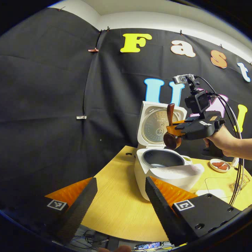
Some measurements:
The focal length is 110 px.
### The dark inner pot near (163, 158) vs the white rice cooker near (165, 173): is the first one nearer the camera?
no

### I'd like to know which is nearer the camera: point (40, 156) or point (192, 190).
Point (192, 190), by the look of it.

### whats closer to the camera the round wooden table near (116, 206) or point (168, 74)
Closer: the round wooden table near (116, 206)

### Which is closer to the camera if you compare point (189, 148) and point (155, 151)?
It looks like point (155, 151) is nearer.

### How far is point (194, 151) from where the picture was taken?
Point (194, 151) sits about 82.3 cm away.

### Give the depth of point (122, 162) relative to the camera.
Roughly 66.9 cm from the viewpoint.

